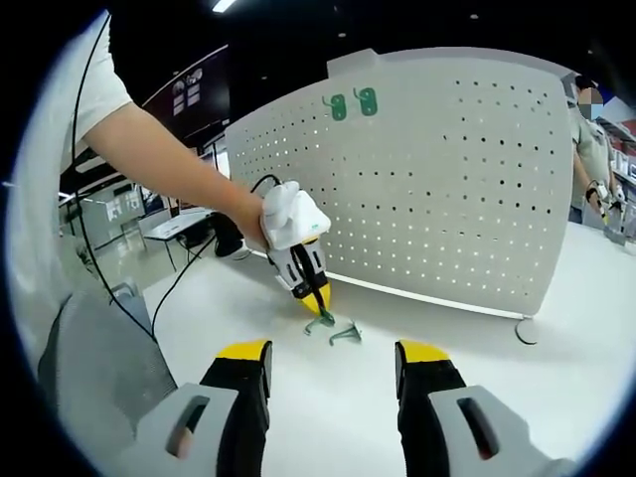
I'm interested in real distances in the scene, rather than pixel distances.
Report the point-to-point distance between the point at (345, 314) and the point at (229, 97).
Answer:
~28.8 inches
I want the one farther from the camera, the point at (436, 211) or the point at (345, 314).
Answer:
the point at (345, 314)
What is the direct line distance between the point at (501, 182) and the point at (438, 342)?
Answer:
~8.9 inches
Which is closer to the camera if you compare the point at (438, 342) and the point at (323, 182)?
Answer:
the point at (438, 342)
